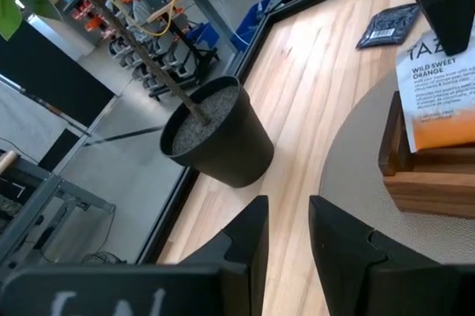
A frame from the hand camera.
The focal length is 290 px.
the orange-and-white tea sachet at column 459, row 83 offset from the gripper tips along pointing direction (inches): 3.6
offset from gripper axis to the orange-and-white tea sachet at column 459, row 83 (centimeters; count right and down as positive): [11.6, -4.0]
